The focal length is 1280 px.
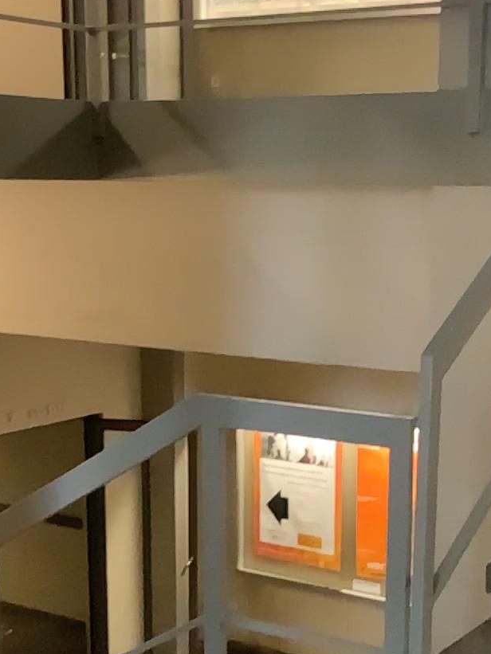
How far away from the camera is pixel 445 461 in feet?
10.1

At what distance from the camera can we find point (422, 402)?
2.99m

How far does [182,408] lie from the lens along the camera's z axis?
3.38 m

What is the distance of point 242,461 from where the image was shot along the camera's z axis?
3316mm
